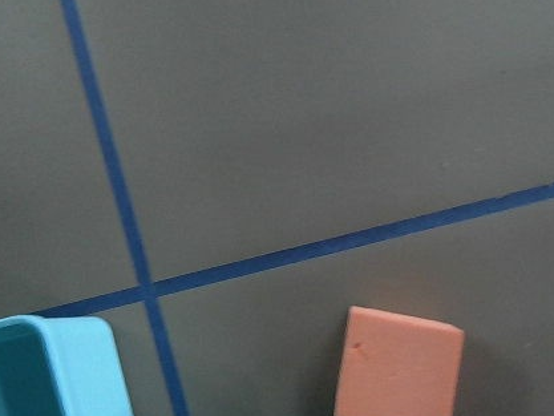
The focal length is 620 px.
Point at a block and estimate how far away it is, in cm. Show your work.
Position in the image: (400, 363)
Edge pixels: (341, 362), (457, 380)
Apparent size = √((457 − 341)² + (380 − 362)²) = 117 px
Real size ≈ 6.2 cm
Distance from the camera = focal length × real size / apparent size = 620 × 6.2 / 117 = 32.9 cm
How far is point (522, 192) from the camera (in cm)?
38.6
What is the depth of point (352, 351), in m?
0.332
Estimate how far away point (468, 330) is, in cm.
38.7
